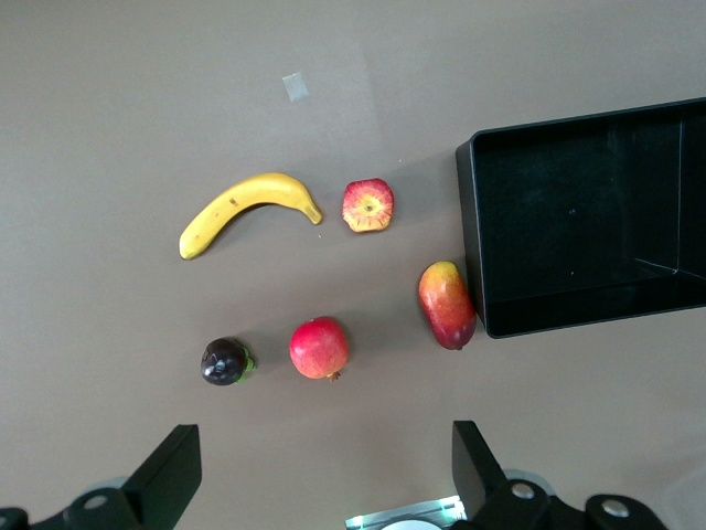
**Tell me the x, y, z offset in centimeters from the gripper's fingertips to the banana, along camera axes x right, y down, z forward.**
(-9.8, -16.2, 36.2)

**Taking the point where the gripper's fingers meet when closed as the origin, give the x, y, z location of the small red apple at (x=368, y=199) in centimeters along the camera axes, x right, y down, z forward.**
(2.5, -14.6, 34.4)

